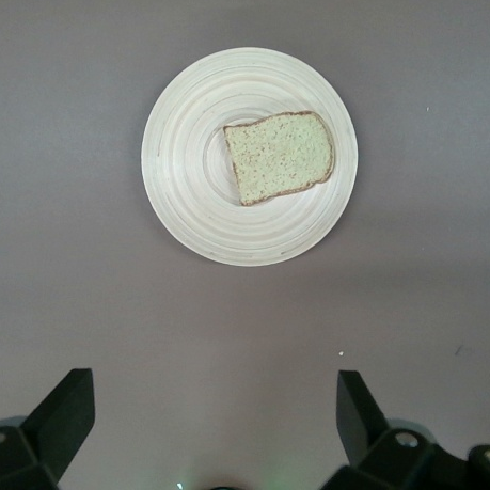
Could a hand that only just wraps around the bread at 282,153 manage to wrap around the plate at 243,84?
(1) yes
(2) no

(2) no

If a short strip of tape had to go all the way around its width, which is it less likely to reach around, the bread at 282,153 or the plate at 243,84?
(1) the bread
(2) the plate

(2) the plate

